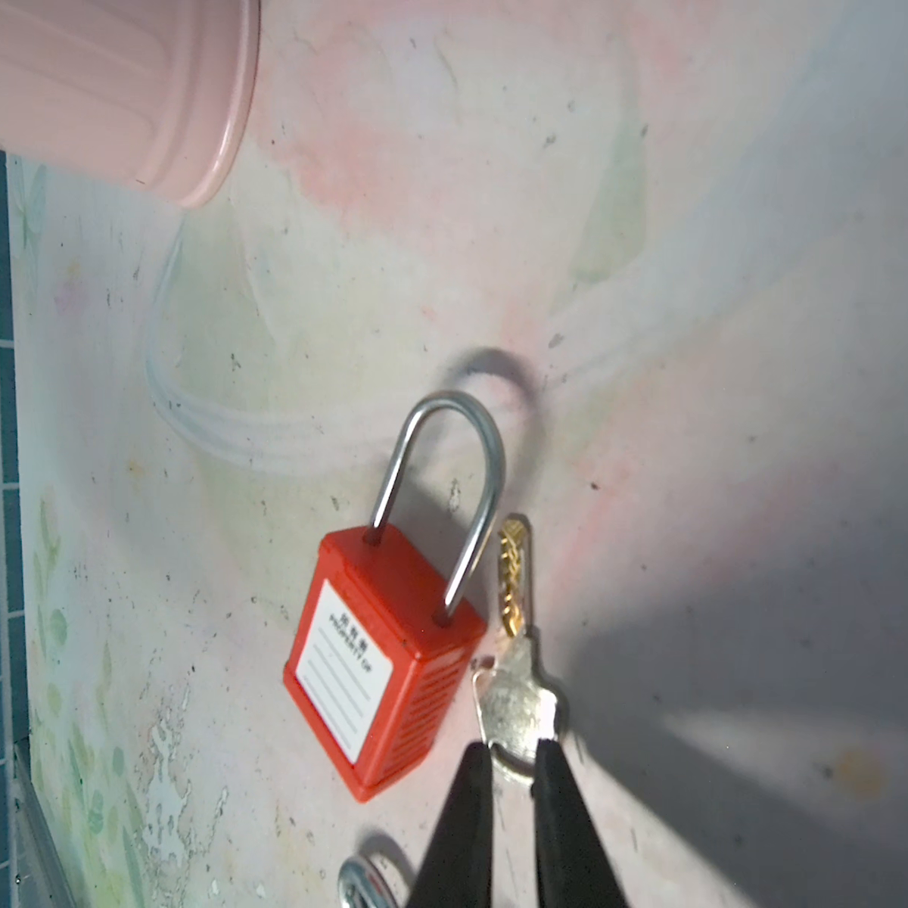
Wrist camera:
Looking at the image, the key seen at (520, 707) is positioned relative to the shackle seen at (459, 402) in this vertical direction: down.
The red padlock is the target; the vertical direction the shackle needs to travel in the image is down.
